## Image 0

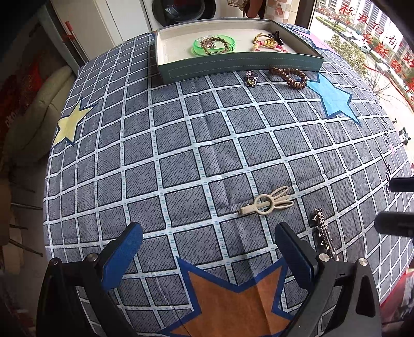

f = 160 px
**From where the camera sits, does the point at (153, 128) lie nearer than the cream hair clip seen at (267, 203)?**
No.

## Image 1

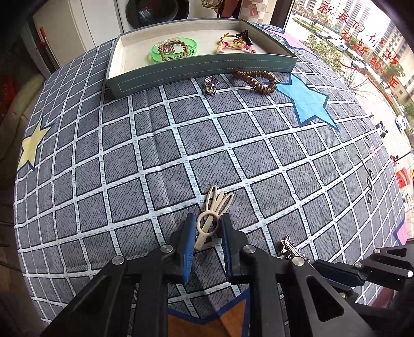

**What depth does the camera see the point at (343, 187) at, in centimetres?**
14.9 cm.

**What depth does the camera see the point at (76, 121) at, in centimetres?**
15.8 cm.

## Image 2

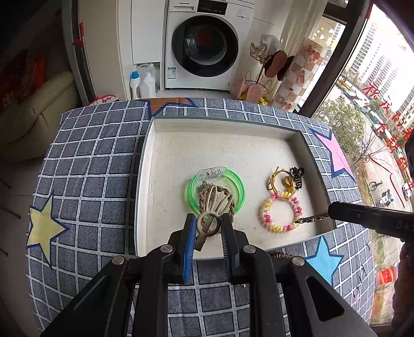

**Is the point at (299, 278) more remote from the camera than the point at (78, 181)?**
No.

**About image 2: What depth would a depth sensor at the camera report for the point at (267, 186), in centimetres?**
24.2 cm.

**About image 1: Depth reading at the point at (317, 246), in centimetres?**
12.6 cm.

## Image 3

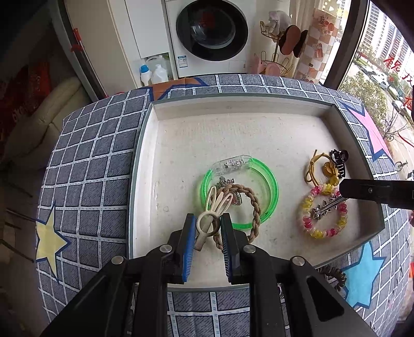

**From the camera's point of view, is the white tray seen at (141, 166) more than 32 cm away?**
No.

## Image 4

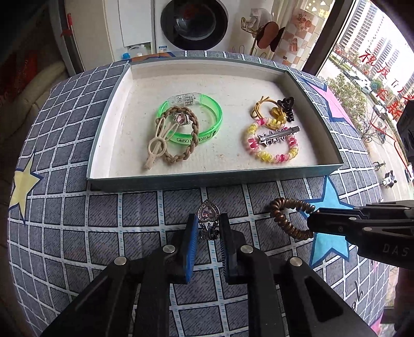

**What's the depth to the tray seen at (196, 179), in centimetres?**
13.5 cm.

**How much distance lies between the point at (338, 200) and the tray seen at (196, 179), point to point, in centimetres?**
20.3 cm.

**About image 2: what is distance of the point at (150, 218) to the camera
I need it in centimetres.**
19.5 cm.

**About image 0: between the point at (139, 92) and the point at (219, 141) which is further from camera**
The point at (139, 92).

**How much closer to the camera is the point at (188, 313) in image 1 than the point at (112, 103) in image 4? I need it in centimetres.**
5.9 cm.

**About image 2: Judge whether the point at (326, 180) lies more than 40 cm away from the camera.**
No.

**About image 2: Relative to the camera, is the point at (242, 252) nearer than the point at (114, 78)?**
Yes.

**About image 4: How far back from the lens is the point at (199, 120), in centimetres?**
18.9 cm.

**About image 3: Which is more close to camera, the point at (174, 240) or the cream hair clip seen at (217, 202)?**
The point at (174, 240).

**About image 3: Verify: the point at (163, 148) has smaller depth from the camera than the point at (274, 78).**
Yes.

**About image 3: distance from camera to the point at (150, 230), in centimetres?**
15.2 cm.

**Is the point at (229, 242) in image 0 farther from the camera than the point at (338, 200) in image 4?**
No.

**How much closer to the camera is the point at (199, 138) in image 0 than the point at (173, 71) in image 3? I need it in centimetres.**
92.9 cm.

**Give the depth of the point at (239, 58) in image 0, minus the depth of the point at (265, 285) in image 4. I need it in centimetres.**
12.5 cm.

